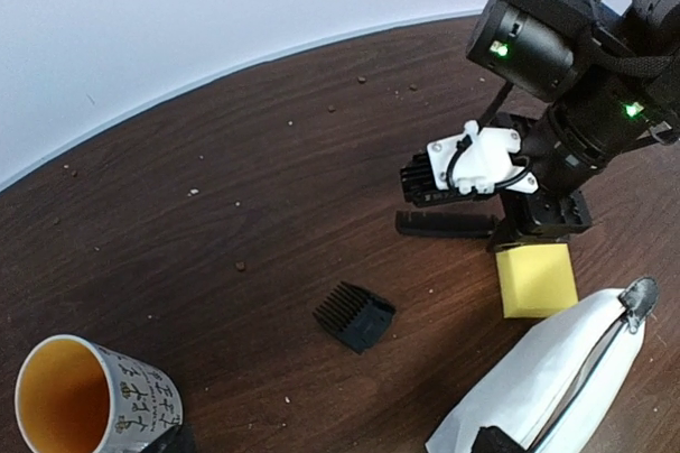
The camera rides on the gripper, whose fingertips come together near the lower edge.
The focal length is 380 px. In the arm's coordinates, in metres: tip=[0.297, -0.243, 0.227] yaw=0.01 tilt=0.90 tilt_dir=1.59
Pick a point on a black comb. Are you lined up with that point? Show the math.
Black comb: at (352, 314)
Where the gripper would land if lowered straight down: (335, 439)
Offset right in the picture ≈ 0.013 m
Offset up in the picture ≈ 0.107 m
Picture right, in the arm's axes = (cos(yaw), sin(yaw)) = (cos(0.01), sin(0.01)) = (1.000, 0.010)
Picture up, in the arm's axes = (-sin(yaw), cos(yaw)) = (-0.010, 1.000)
Move = offset right · picture right + offset up · picture up = 0.013 · (1.000, 0.010) + 0.107 · (-0.010, 1.000) = (0.012, 0.107) m
Goal = tip + move = (0.297, -0.243) + (0.012, 0.107) = (0.309, -0.136) m
Distance to move = √(0.012² + 0.107²) = 0.108 m
Lined up (within 0.02 m)? 0.108 ≥ 0.02, so no
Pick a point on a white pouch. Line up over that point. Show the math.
White pouch: at (551, 390)
Where the gripper would land if lowered straight down: (335, 439)
Offset right in the picture ≈ 0.140 m
Offset up in the picture ≈ 0.023 m
Picture right, in the arm's axes = (cos(yaw), sin(yaw)) = (cos(0.01), sin(0.01)) = (1.000, 0.010)
Picture up, in the arm's axes = (-sin(yaw), cos(yaw)) = (-0.010, 1.000)
Move = offset right · picture right + offset up · picture up = 0.140 · (1.000, 0.010) + 0.023 · (-0.010, 1.000) = (0.140, 0.024) m
Goal = tip + move = (0.297, -0.243) + (0.140, 0.024) = (0.437, -0.219) m
Distance to move = √(0.140² + 0.024²) = 0.142 m
Lined up before moving (within 0.02 m)? 0.142 ≥ 0.02, so no
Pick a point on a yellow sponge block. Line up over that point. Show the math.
Yellow sponge block: at (537, 277)
Where the gripper would land if lowered straight down: (335, 439)
Offset right in the picture ≈ 0.183 m
Offset up in the picture ≈ 0.130 m
Picture right, in the arm's axes = (cos(yaw), sin(yaw)) = (cos(0.01), sin(0.01)) = (1.000, 0.010)
Picture up, in the arm's axes = (-sin(yaw), cos(yaw)) = (-0.010, 1.000)
Move = offset right · picture right + offset up · picture up = 0.183 · (1.000, 0.010) + 0.130 · (-0.010, 1.000) = (0.182, 0.132) m
Goal = tip + move = (0.297, -0.243) + (0.182, 0.132) = (0.479, -0.111) m
Distance to move = √(0.182² + 0.132²) = 0.225 m
Lined up before moving (within 0.02 m)? 0.225 ≥ 0.02, so no
